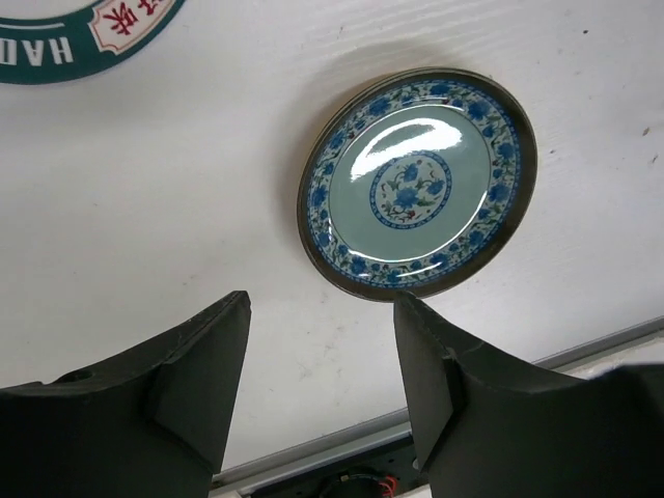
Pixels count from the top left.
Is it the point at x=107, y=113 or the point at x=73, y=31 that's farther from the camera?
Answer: The point at x=107, y=113.
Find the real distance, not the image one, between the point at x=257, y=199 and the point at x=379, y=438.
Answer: Approximately 285 mm.
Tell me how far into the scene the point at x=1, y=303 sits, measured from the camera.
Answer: Approximately 246 mm.
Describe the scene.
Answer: A glossy, pale dish with a blue floral border, a floral medallion and a dark rim sits on a white surface. Two dark gripper fingers reach in from the bottom of the view. At the top left is part of a curved green band with white letters and a panel of red characters.
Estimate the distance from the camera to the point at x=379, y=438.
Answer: Approximately 406 mm.
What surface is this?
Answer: A white, slightly marked surface
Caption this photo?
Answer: Gripper above a blue floral dish
